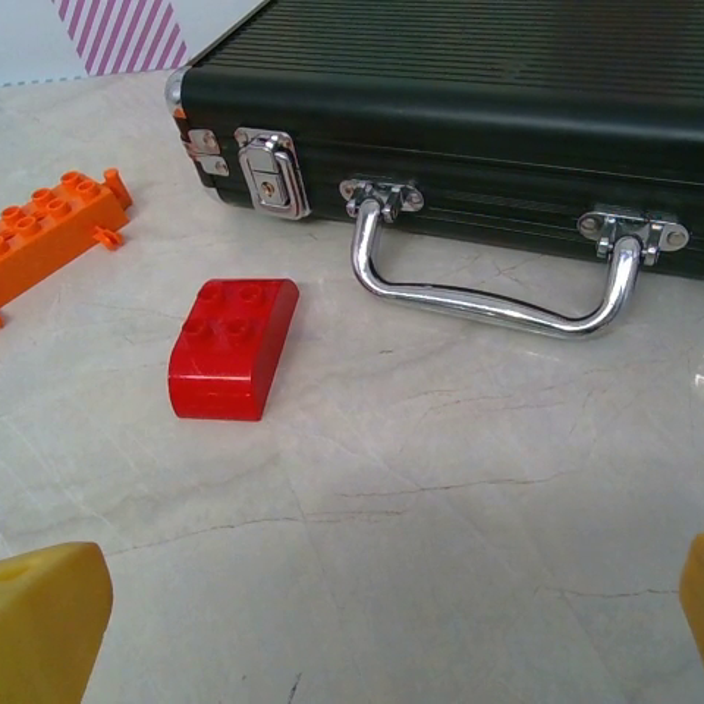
Suppose the small red block seen at <232, 348> is dragged straight away from the orange toy seen at <25, 250>. Which way does it move in the camera's view, right or left?
right
Suppose the small red block seen at <232, 348> is dragged straight away from the chrome handle seen at <487, 299>. Which way does it move in the camera's view, left or right?
left
Nudge the chrome handle seen at <487, 299> a little leftward in the picture: are the orange toy seen at <25, 250> and the chrome handle seen at <487, 299> then further apart or closer together?
closer together
